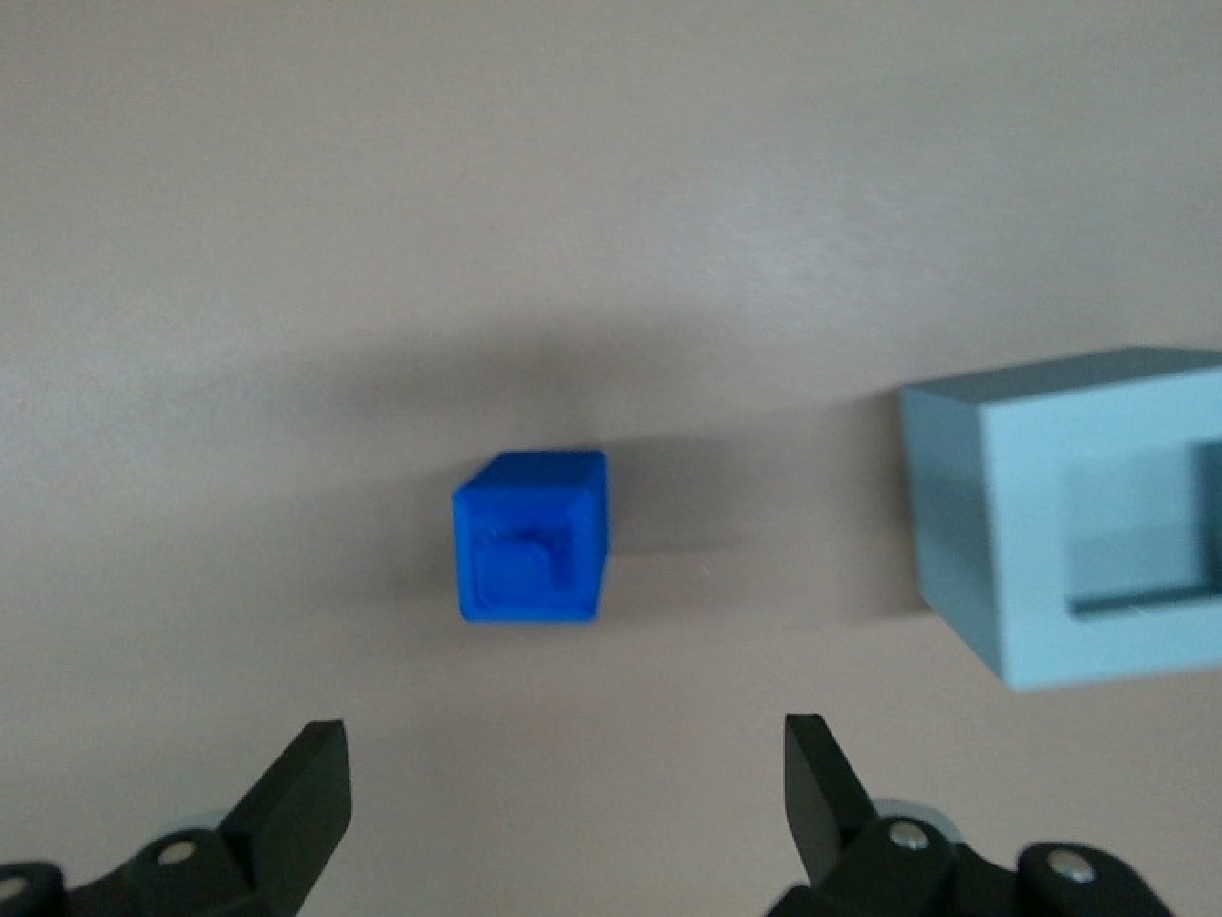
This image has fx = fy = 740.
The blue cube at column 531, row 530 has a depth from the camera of 24.0 cm.
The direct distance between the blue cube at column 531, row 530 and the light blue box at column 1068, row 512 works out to 17.0 cm.
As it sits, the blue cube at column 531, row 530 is 7.5 cm tall.
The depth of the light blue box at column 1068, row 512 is 22.9 cm.
